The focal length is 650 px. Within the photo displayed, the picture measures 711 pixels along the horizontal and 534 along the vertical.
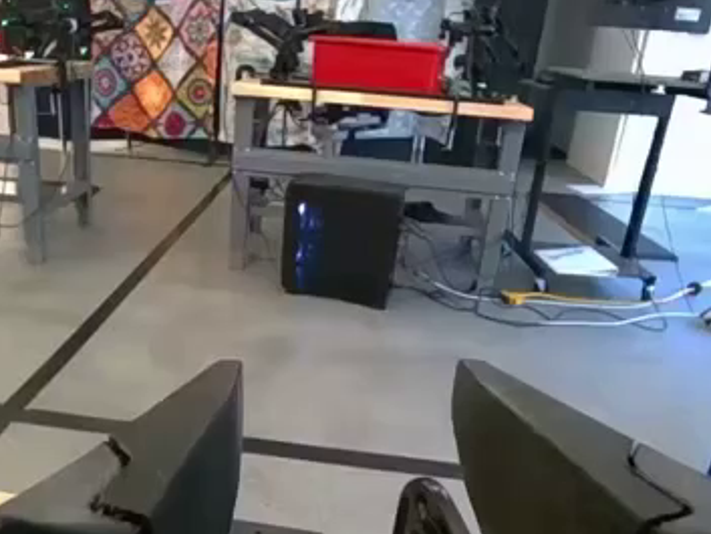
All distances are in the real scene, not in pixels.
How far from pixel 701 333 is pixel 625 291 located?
14.00 inches

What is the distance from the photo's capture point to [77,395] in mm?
1853

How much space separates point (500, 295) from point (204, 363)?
1437 millimetres

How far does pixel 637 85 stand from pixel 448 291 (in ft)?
3.988

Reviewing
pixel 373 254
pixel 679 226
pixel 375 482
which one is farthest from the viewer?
pixel 679 226

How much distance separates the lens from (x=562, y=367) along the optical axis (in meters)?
2.453

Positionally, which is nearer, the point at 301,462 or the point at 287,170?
the point at 301,462

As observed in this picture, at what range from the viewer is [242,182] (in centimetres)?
285.8

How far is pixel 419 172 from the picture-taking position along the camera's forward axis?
9.197 ft

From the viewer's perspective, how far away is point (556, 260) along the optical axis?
3150mm

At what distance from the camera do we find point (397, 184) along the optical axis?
2784 mm

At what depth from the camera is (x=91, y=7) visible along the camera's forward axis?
4776 millimetres

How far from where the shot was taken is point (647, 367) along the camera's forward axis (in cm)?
254.2

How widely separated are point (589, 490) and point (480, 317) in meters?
2.767

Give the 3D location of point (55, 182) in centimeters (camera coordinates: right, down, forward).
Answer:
(-150.9, -42.7, 312.8)

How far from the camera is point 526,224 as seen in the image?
3.290 metres

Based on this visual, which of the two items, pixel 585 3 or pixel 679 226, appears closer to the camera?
pixel 585 3

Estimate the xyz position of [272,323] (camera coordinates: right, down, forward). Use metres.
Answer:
(-0.326, 0.218, 2.498)

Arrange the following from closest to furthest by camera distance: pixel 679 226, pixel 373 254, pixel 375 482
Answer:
1. pixel 375 482
2. pixel 373 254
3. pixel 679 226

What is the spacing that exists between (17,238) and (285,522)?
7.033 feet

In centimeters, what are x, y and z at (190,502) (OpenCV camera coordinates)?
(-1.8, 2.6, 7.0)

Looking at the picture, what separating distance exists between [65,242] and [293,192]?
1.207 metres
